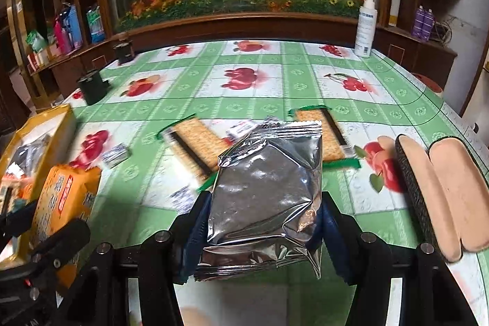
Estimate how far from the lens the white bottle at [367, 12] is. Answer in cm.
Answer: Somewhere near 40.1 cm.
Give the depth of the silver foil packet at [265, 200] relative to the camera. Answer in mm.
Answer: The silver foil packet at [265, 200] sits about 104 mm away.
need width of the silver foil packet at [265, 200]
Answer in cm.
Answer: Best guess: 5.7 cm.
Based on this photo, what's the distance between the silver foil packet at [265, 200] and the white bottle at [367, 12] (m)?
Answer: The distance is about 0.516 m.
